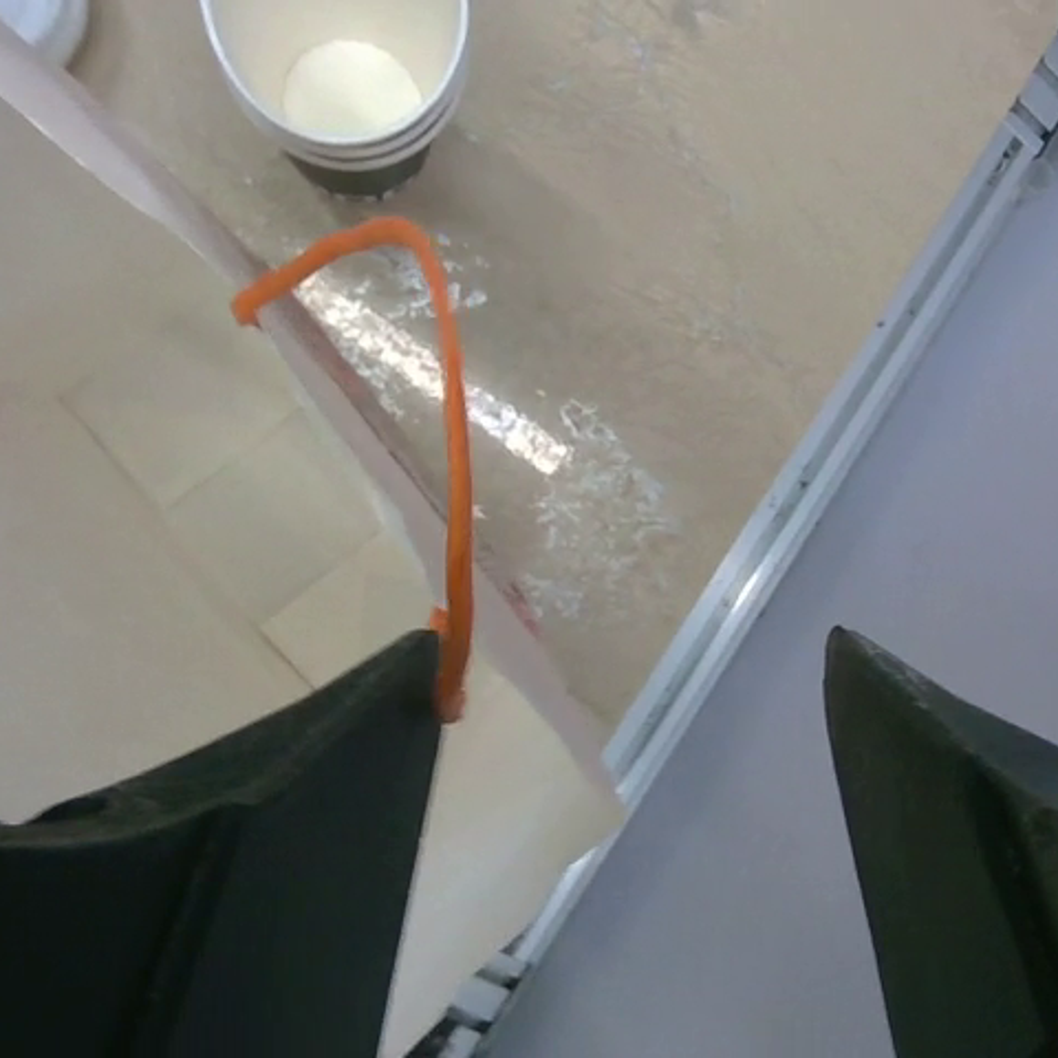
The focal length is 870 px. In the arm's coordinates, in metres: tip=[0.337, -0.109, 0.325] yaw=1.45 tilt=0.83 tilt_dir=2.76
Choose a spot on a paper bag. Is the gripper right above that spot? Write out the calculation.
Paper bag: pixel (179, 523)
Going straight down, the gripper lands at: (470, 527)
Gap right in the image ~ -0.140 m
Gap up in the image ~ 0.004 m
Image right, in the arm's axes = (cos(yaw), sin(yaw)) = (cos(1.45), sin(1.45)) = (0.121, 0.993)
Image up, in the arm's axes = (-sin(yaw), cos(yaw)) = (-0.993, 0.121)
Move = gap right * image right + gap up * image up = -0.140 * (0.121, 0.993) + 0.004 * (-0.993, 0.121) = (-0.021, -0.139) m
Target = tip + move = (0.337, -0.109) + (-0.021, -0.139) = (0.316, -0.248) m
Distance to move = sqrt((-0.021)**2 + (-0.139)**2) = 0.141 m
Lined up (within 0.02 m)? 0.141 >= 0.02, so no
